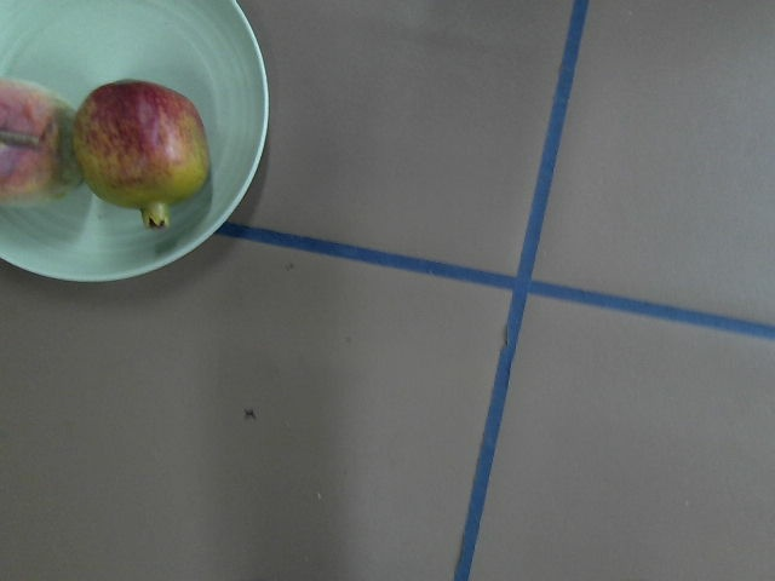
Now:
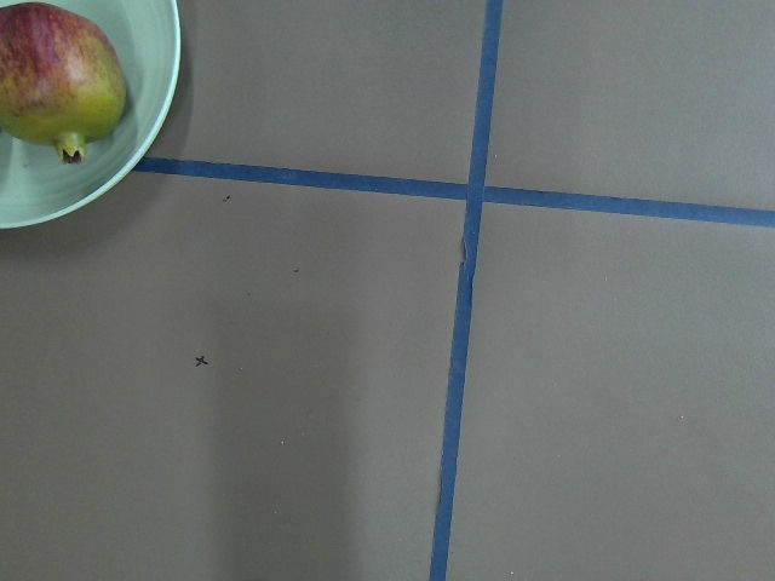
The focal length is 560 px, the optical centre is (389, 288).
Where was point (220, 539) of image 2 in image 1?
[253, 580]
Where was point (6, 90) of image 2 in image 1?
[109, 165]
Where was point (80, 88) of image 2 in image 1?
[177, 168]
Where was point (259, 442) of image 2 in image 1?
[298, 494]
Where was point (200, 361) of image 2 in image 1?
[249, 414]
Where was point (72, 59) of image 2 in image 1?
[173, 141]
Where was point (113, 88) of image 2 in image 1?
[202, 165]
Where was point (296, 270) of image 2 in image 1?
[348, 339]
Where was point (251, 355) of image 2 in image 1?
[298, 413]
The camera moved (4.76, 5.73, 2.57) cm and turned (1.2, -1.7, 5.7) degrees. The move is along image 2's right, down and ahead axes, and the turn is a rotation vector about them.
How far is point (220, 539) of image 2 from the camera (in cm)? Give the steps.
In image 1: (253, 580)
Lens distortion: small
With the camera's turn undone = (253, 580) rotated by (-1.2, 1.7, -5.7) degrees = (299, 605)
Shift in x = 299 - 220 = 79 px
Pixels from centre = 299 - 389 = -90 px
Depth = (focal length * move right - pixels from centre * move ahead) / shift = (560 * 4.76 - (-90) * 2.57) / 79 = (2665.6 - (-231.3)) / 79 = 2896.9 / 79 = 36.7 cm
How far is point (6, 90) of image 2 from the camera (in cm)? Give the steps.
In image 1: (109, 165)
Lens distortion: small
With the camera's turn undone = (109, 165) rotated by (-1.2, 1.7, -5.7) degrees = (120, 206)
Shift in y = 206 - 90 = 116 px
Pixels from centre = 206 - 288 = -82 px
Depth = (focal length * move down - pixels from centre * move ahead) / shift = (560 * 5.73 - (-82) * 2.57) / 116 = (3208.8 - (-210.74)) / 116 = 3419.54 / 116 = 29.5 cm
